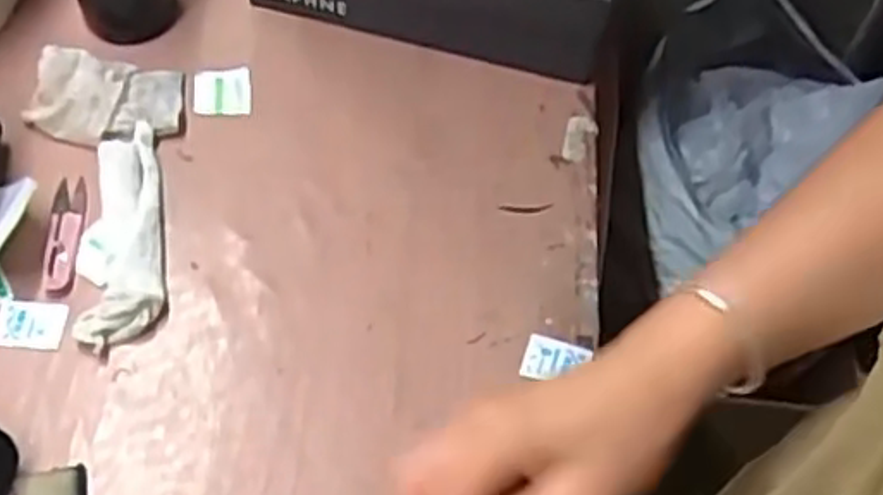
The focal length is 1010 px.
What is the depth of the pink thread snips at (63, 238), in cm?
74.3
